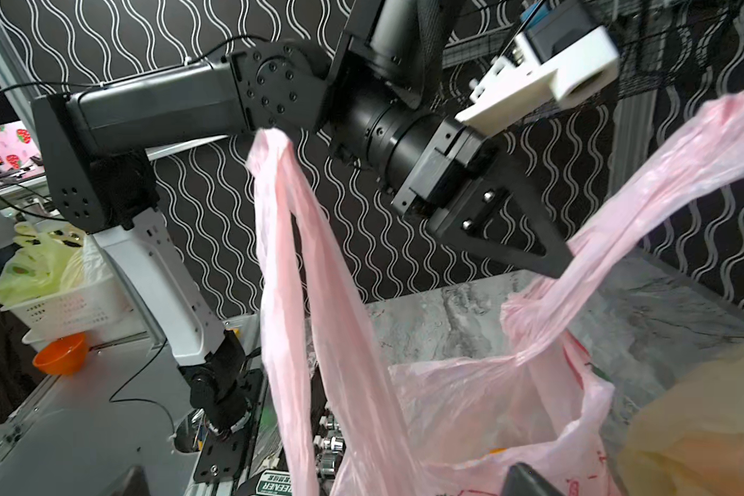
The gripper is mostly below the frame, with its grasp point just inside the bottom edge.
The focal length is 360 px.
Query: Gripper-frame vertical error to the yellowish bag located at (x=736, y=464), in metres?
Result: 0.164 m down
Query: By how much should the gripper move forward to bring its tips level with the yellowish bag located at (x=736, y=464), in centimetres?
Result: 13.8 cm
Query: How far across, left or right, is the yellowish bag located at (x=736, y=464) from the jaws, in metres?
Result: 0.329 m to the right
